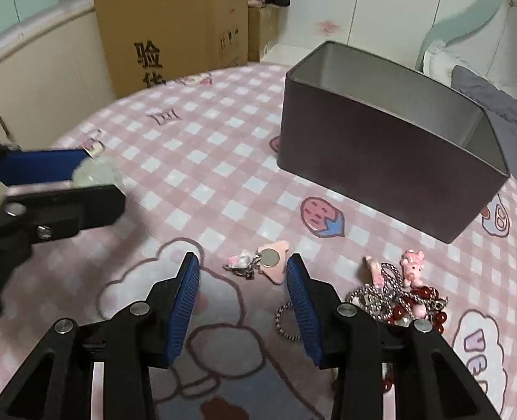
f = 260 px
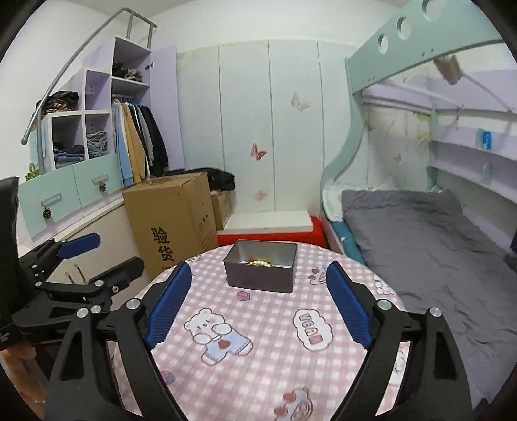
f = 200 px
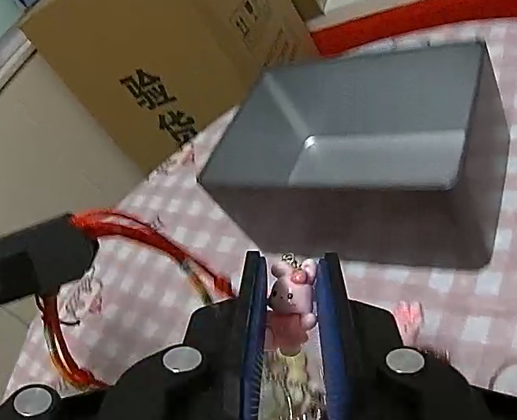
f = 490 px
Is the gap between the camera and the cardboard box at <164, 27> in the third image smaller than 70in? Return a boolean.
True
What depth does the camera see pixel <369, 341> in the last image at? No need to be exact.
About 4in.
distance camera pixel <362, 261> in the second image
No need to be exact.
About 33in.
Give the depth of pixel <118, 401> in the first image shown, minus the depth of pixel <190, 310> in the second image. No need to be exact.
-12in.
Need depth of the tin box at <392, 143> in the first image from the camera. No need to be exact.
About 5in.
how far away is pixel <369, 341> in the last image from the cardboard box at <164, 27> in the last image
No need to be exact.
About 33in.
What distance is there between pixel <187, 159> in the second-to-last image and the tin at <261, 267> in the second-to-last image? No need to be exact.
About 56in.
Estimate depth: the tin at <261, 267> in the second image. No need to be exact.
About 15in.
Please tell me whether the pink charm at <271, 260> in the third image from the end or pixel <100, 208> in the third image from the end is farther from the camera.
The pink charm at <271, 260> in the third image from the end.
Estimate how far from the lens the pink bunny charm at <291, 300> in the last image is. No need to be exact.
About 5in.
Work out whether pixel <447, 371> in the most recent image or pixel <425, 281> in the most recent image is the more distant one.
Pixel <425, 281> in the most recent image.
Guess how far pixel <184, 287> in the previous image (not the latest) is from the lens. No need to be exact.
About 4in.
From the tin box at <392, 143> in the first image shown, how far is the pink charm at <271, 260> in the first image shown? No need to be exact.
About 3in.
